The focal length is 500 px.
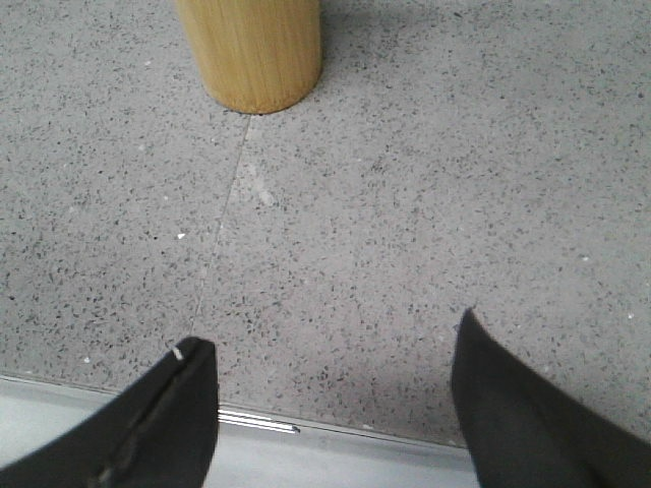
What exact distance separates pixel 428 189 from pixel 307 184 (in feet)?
0.231

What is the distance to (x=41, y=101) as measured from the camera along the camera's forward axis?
0.331 m

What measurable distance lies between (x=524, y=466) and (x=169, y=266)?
9.07 inches

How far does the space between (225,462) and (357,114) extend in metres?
0.209

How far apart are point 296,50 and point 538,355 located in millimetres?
207

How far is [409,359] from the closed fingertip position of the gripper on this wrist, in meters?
0.143

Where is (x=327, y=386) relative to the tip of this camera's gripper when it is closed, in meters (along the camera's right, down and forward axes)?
(-0.001, 0.044, 0.130)

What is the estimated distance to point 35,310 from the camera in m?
0.271

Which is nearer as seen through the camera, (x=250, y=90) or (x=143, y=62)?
(x=250, y=90)

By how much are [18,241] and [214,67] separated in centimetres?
14.9

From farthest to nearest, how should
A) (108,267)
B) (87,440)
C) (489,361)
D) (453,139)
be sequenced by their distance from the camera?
1. (453,139)
2. (108,267)
3. (489,361)
4. (87,440)

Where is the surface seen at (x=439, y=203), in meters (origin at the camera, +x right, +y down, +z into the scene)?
(0.067, -0.016, 0.286)

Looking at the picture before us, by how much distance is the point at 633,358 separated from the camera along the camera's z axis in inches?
9.65

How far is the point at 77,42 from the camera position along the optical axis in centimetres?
35.2

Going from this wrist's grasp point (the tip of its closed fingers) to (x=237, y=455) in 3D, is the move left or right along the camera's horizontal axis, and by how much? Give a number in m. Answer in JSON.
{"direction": "left", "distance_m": 0.043}

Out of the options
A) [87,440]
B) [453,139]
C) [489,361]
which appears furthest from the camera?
[453,139]

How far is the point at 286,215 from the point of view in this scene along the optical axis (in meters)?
0.287

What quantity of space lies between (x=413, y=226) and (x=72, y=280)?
190 mm

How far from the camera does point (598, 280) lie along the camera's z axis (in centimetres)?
26.3

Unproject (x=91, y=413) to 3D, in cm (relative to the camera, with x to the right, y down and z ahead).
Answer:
(-11.3, 8.8, 24.7)

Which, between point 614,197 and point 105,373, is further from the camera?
point 614,197

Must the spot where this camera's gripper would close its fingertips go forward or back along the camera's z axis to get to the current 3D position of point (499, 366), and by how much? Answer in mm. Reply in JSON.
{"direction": "back", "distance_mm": 24}

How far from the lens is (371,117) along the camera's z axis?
31.4cm

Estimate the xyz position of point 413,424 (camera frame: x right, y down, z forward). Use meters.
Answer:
(0.043, 0.090, 0.237)

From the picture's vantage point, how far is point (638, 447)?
0.068 m

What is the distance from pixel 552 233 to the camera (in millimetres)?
275
